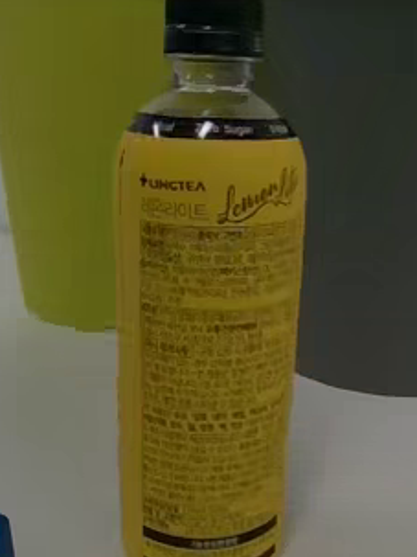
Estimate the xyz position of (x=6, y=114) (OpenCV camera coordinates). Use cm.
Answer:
(-12.8, -10.4, 48.0)

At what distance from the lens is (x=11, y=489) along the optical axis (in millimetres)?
326

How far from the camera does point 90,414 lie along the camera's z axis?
1.297 ft

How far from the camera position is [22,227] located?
50.7 centimetres

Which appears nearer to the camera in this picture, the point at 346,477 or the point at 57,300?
the point at 346,477

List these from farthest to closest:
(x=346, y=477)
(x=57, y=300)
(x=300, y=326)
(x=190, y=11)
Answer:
(x=57, y=300) > (x=300, y=326) > (x=346, y=477) > (x=190, y=11)

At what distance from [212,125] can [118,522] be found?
175mm

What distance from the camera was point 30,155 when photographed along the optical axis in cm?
47.9

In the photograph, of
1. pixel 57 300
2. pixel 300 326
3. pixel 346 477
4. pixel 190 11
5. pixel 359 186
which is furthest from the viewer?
pixel 57 300

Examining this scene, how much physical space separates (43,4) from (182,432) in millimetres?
300

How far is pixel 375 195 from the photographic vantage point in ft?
1.257

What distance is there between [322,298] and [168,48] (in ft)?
0.728

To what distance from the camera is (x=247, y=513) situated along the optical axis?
9.95 inches

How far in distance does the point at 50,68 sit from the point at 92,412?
0.681 ft

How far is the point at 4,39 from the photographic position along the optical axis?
459mm

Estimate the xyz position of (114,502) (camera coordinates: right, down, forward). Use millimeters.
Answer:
(-41, 98, 316)

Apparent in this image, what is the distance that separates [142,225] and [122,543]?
13.9 centimetres

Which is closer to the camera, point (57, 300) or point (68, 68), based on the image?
point (68, 68)

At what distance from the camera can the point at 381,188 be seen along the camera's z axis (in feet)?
1.250

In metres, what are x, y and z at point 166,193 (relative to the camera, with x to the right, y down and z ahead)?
(-0.012, -0.025, 0.218)

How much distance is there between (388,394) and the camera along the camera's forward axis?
42.3 centimetres

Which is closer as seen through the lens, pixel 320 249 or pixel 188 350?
pixel 188 350

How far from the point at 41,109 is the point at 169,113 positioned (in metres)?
0.261
